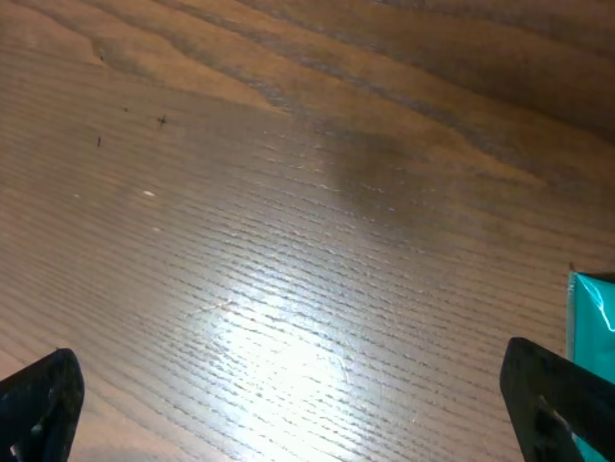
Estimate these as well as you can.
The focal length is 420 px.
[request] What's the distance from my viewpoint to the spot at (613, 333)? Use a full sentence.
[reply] From the lens, the spot at (613, 333) is about 152 millimeters away.
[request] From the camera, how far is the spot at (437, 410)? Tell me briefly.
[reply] The spot at (437, 410) is at a depth of 177 millimeters.
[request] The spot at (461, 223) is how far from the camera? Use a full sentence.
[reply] The image puts the spot at (461, 223) at a depth of 166 millimeters.
